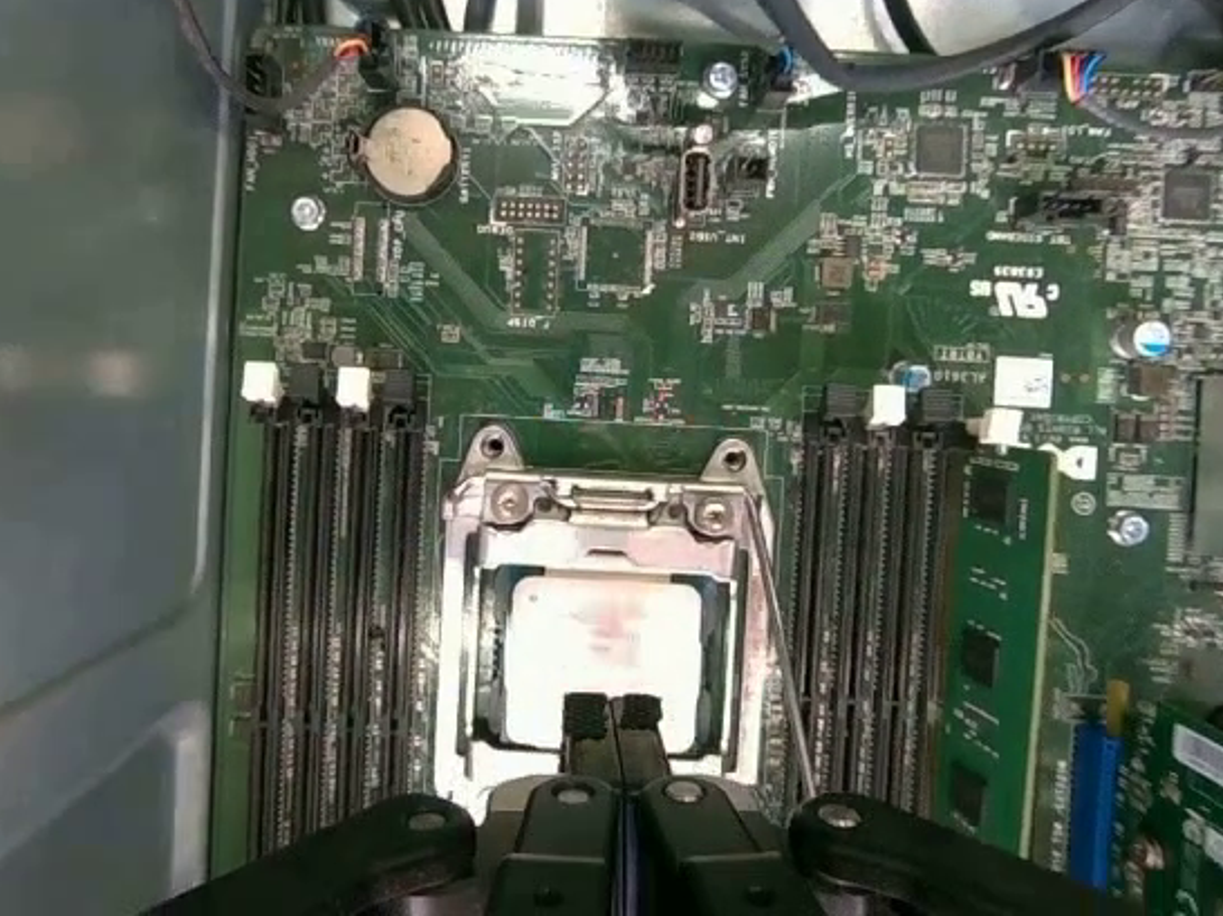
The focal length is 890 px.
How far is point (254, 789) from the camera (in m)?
0.207
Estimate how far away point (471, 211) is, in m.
0.207
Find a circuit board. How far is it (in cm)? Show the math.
Location: (655, 260)
Endpoints: (231, 452), (1195, 452)
Size in pixels = 1195 - 231 = 964 px
Actual size ≈ 22.4 cm
Distance = focal length * actual size / size in pixels = 890 * 22.4 / 964 = 20.7 cm
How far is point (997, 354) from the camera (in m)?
0.205
